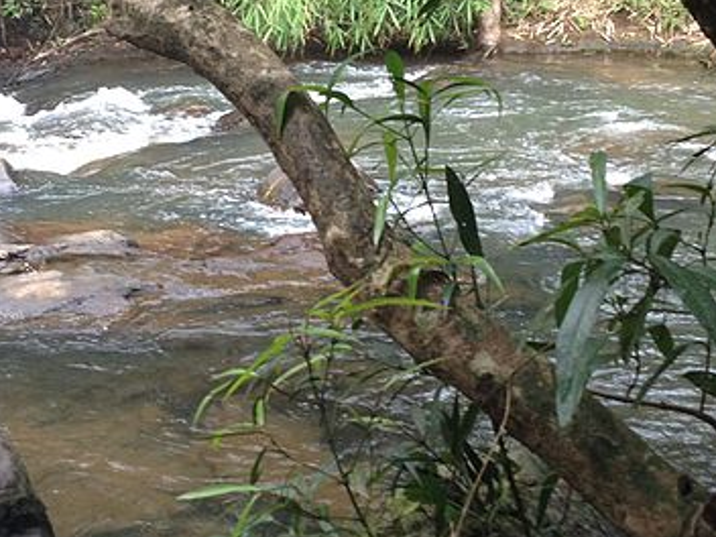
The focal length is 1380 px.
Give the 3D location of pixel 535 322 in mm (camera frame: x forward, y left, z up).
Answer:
(1655, -209, -64)

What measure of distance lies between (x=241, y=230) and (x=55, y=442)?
3.05m

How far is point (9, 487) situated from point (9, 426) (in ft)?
3.78

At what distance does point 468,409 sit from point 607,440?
354 millimetres

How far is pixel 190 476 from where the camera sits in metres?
4.40

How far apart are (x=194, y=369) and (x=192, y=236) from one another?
222 centimetres

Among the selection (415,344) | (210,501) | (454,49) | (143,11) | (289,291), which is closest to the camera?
(415,344)

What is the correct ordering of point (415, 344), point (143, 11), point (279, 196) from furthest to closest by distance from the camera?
point (279, 196), point (143, 11), point (415, 344)

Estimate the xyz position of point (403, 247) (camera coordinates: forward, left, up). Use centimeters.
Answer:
(186, -6, 3)

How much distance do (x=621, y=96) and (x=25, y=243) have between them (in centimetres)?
540

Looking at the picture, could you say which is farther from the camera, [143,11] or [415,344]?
[143,11]

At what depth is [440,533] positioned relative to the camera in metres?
2.24

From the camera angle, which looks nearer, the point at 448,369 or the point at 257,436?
the point at 448,369

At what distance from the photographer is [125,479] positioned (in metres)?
4.41

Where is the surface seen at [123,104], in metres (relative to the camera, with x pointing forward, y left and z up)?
(11.36, 1.95, 1.36)

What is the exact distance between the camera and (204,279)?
663cm

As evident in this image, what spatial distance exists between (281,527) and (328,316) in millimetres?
1964

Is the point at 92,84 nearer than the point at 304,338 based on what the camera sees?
No

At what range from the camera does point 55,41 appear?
522 inches

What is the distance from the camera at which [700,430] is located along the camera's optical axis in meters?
4.80

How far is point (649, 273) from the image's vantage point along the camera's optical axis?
4.79 ft

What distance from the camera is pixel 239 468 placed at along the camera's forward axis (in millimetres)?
4460

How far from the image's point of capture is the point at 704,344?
1818mm
